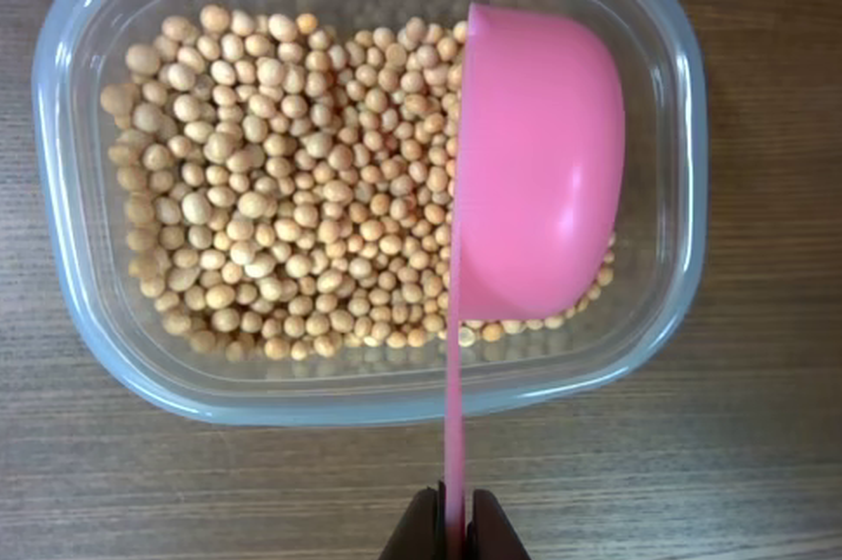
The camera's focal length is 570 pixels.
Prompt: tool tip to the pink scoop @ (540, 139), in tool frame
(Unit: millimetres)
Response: Approximately 15 mm to the right, 57 mm up and 35 mm forward.

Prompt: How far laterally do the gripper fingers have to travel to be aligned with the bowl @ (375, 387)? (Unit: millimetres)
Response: Approximately 21 mm to the left.

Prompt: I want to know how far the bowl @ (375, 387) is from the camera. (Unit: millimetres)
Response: 149 mm.

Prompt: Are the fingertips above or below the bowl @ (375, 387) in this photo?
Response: In the photo, the fingertips are below the bowl @ (375, 387).

